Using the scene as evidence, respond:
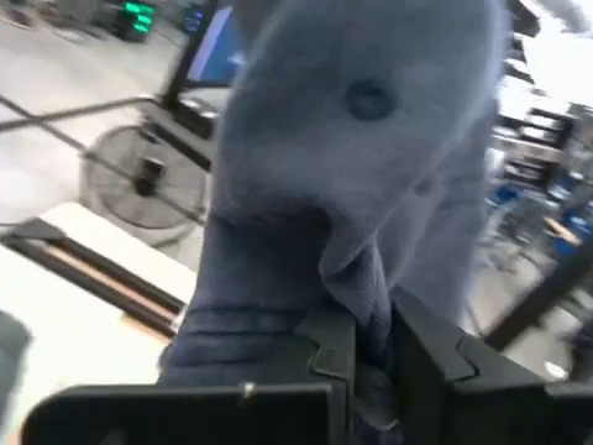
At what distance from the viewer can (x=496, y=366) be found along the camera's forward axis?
5.9cm

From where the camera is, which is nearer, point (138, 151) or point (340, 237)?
point (340, 237)

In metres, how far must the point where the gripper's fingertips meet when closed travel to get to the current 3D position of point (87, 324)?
0.440

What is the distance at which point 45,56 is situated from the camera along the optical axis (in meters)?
3.304

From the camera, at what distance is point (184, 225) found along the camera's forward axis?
7.677ft

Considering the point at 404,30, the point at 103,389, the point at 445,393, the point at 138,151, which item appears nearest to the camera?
the point at 103,389

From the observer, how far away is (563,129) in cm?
26.8

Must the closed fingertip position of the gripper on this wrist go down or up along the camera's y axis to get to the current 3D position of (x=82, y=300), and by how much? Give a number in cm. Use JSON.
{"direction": "down", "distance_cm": 7.0}

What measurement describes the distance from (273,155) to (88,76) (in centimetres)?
392.5

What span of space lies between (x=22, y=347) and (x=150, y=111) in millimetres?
844

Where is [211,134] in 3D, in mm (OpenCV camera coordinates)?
(-219, -231, 1070)

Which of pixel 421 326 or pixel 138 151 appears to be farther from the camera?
pixel 138 151

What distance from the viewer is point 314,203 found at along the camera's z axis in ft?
0.313

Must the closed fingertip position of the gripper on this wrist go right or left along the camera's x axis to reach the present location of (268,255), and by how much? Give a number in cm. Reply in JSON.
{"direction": "left", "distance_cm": 2.6}

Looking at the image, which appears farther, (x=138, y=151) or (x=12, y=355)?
(x=138, y=151)

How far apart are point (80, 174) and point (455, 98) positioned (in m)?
2.667

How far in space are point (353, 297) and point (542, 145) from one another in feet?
0.842

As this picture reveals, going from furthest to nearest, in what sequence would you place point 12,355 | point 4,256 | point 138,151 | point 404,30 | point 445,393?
point 138,151
point 4,256
point 12,355
point 404,30
point 445,393

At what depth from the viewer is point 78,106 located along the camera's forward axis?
2.981 metres

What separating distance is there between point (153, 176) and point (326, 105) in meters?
2.011

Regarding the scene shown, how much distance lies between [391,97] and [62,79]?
371.3 centimetres

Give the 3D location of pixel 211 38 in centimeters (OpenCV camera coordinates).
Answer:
(-18.8, -41.2, 91.6)

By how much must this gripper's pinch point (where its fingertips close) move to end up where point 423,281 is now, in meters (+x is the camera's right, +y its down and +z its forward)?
(0.019, -0.003, 0.008)

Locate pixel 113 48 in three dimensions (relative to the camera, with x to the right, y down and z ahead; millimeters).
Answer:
(-1835, -1746, 4173)

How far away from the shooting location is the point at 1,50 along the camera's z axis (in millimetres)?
3049

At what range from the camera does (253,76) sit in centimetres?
9.9

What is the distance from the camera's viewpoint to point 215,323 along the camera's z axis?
10.2cm
